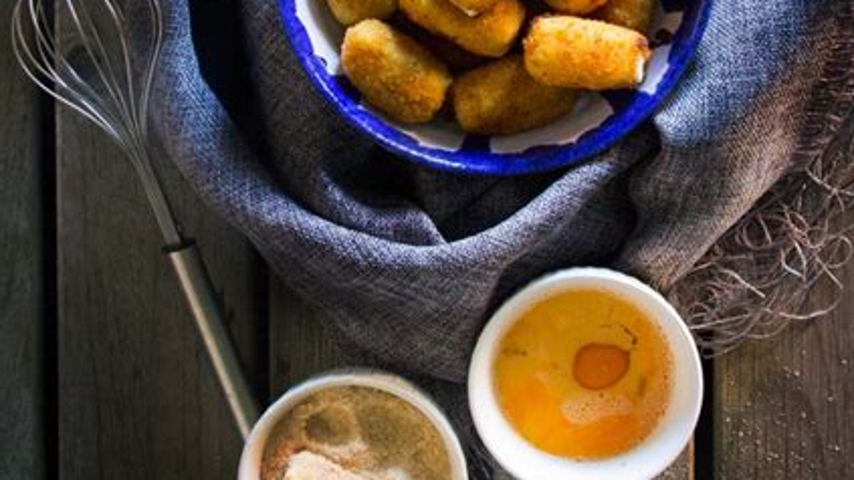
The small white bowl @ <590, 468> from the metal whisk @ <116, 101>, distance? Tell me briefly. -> Close to 25.7 cm.
